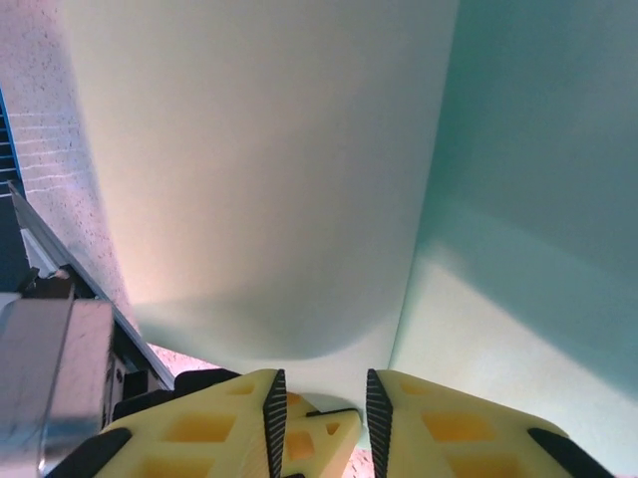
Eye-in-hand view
How far away does pixel [6, 179] sit from the point where this was shot?
53.2 centimetres.

Pixel [602, 110] — depth?
8.1 centimetres.

Which is closer: pixel [137, 355], pixel [58, 54]?
Pixel [58, 54].

How far are pixel [6, 179] and pixel [18, 270] from each other?
13.7 centimetres.

Find the depth of pixel [40, 71].
32.7 centimetres.

Give me the direct distance from pixel [58, 54] to pixel [293, 409].
30.7 centimetres.

is pixel [293, 409] further away than 11 centimetres from cam
Yes.

how far pixel [40, 71] from pixel [137, 355]
25.5 centimetres.

